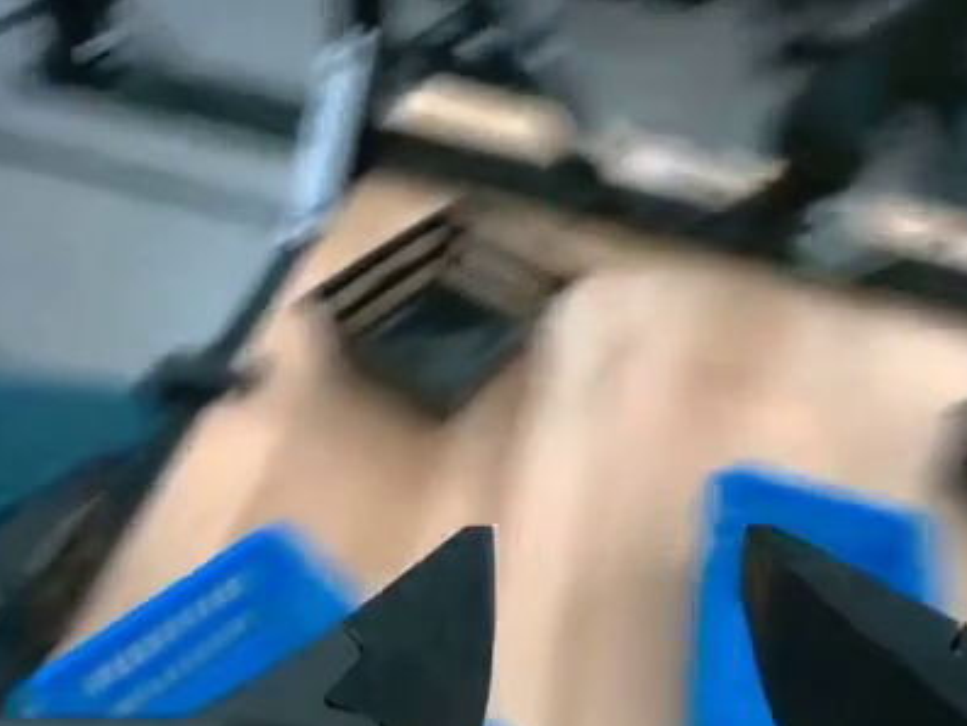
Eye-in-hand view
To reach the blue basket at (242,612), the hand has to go left.
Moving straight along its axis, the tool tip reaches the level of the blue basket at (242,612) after 20.3 cm.
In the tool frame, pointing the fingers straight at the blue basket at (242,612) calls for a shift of 14.5 cm to the left and 14.8 cm down.
